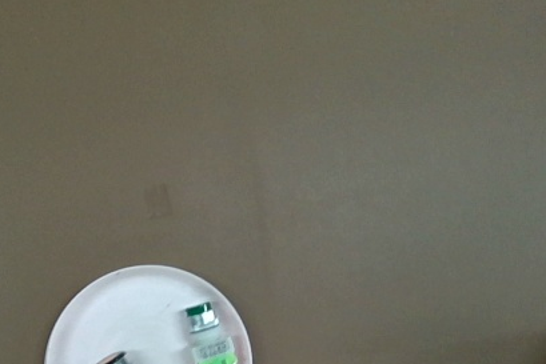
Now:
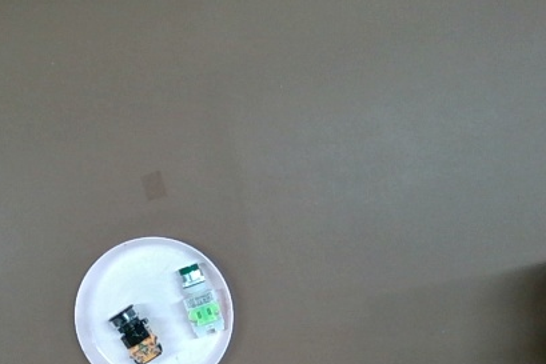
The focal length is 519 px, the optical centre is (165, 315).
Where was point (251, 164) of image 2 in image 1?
[278, 184]
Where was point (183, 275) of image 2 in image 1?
[192, 316]
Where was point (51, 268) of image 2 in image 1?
[16, 299]
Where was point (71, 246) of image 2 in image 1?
[45, 270]
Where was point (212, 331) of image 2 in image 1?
out of view
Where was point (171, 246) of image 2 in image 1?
[176, 278]
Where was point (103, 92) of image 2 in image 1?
[99, 80]
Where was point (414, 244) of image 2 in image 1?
[459, 292]
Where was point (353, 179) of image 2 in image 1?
[394, 211]
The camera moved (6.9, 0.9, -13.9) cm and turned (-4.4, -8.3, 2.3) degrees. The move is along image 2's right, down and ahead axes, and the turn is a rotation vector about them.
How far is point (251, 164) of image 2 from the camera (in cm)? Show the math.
In image 1: (278, 184)
Lens distortion: small
Corrected for the turn = (278, 184) rotated by (4.4, 8.3, -2.3) degrees = (357, 127)
Shift in x = 357 − 251 = 106 px
Pixels from centre = 357 − 165 = 192 px
Depth = (focal length × move right − pixels from centre × move ahead) ÷ shift = (519 × 6.9 − 192 × (-13.9)) ÷ 106 = (3581.1 − (-2668.8)) ÷ 106 = 6249.9 ÷ 106 = 59.0 cm
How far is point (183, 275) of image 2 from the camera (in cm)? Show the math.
In image 1: (192, 316)
Lens distortion: small
Corrected for the turn = (192, 316) rotated by (4.4, 8.3, -2.3) degrees = (268, 273)
Shift in x = 268 − 183 = 85 px
Pixels from centre = 268 − 165 = 103 px
Depth = (focal length × move right − pixels from centre × move ahead) ÷ shift = (519 × 6.9 − 103 × (-13.9)) ÷ 85 = (3581.1 − (-1431.7)) ÷ 85 = 5012.8 ÷ 85 = 59.0 cm
